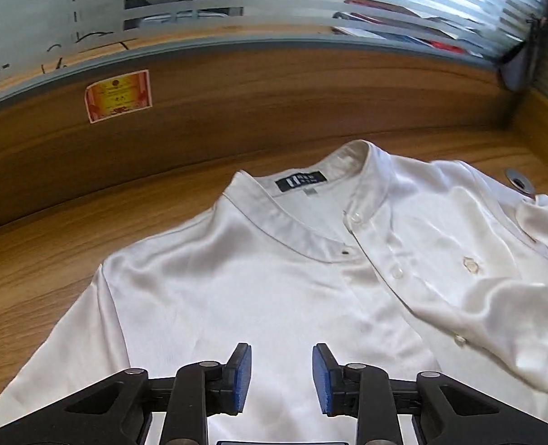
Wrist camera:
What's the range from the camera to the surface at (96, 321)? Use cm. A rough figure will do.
I'd estimate 22 centimeters.
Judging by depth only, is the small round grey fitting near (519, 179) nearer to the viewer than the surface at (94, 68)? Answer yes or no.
no
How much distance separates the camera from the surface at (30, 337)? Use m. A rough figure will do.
That's 0.20 meters.
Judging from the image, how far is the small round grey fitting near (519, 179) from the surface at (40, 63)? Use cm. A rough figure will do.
approx 64 centimeters
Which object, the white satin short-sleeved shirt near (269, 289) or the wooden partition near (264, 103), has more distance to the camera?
I think the wooden partition.
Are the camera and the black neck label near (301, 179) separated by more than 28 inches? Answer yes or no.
no
